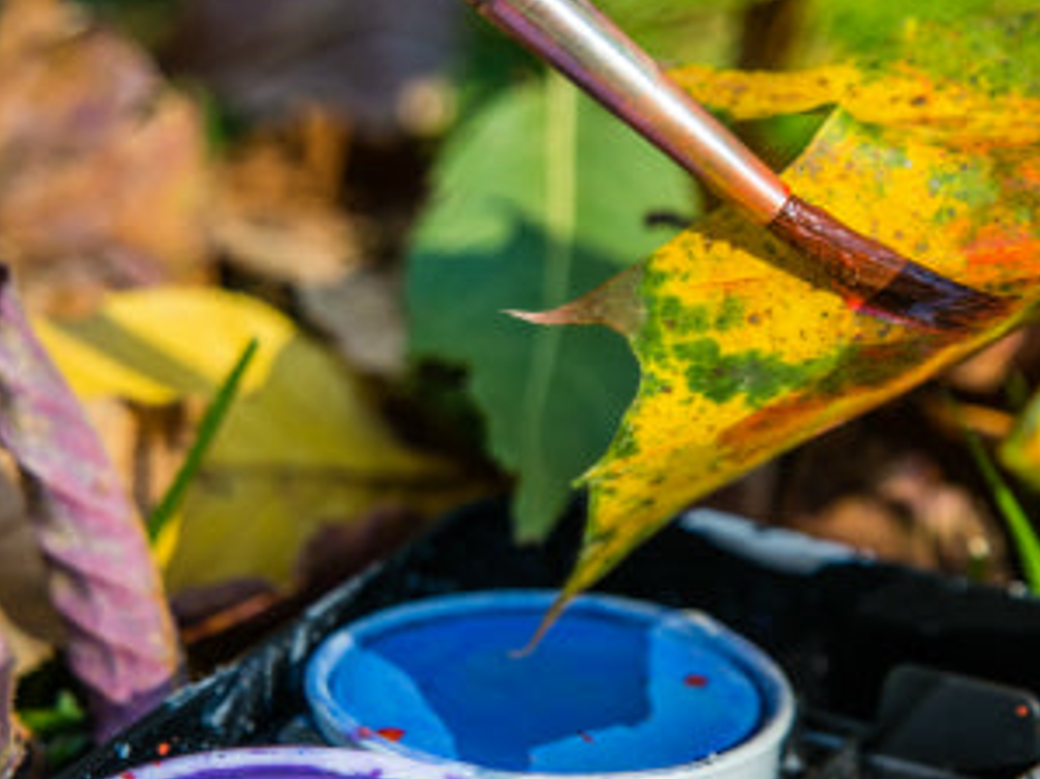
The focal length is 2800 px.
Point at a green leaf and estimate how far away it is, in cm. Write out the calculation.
Location: (537, 255)
Opposite edges: (523, 533), (554, 78)
Size in pixels = √((554 - 523)² + (533 - 78)²) = 456 px
Real size ≈ 3.7 cm
Depth = focal length × real size / size in pixels = 2800 × 3.7 / 456 = 22.7 cm
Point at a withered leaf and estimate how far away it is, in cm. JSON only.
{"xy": [50, 478], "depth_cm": 17.9}
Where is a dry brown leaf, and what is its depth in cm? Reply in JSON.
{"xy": [81, 154], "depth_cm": 26.9}
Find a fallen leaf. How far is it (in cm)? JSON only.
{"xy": [262, 436], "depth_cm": 21.6}
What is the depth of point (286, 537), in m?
0.209
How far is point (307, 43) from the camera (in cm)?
33.2
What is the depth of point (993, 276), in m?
0.157
